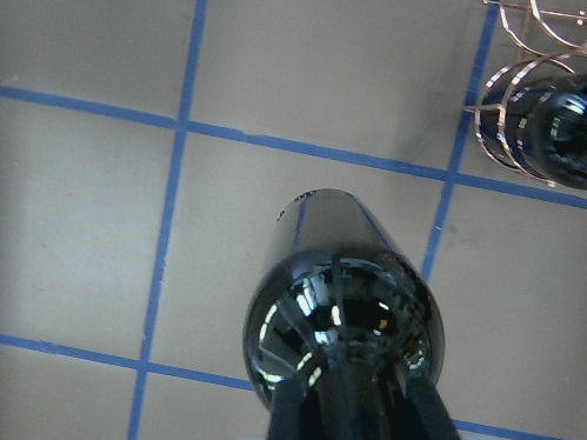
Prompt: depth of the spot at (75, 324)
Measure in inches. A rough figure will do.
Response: 21

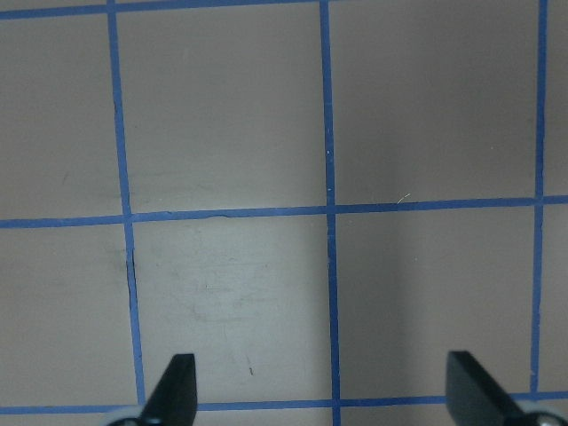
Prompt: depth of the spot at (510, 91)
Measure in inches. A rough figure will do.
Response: 18

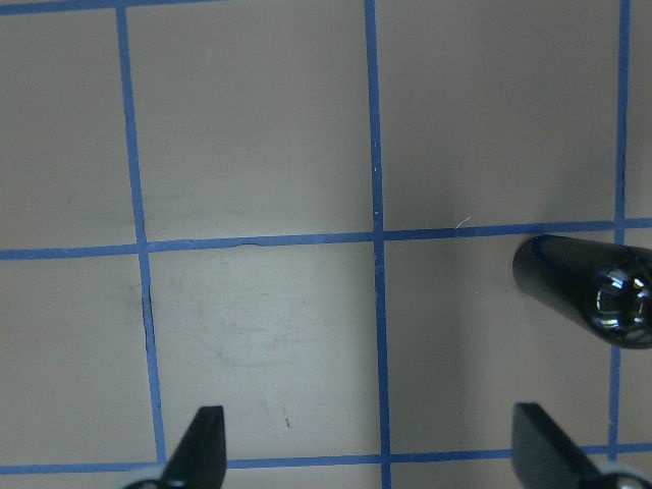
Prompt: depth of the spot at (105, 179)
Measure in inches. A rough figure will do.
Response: 19

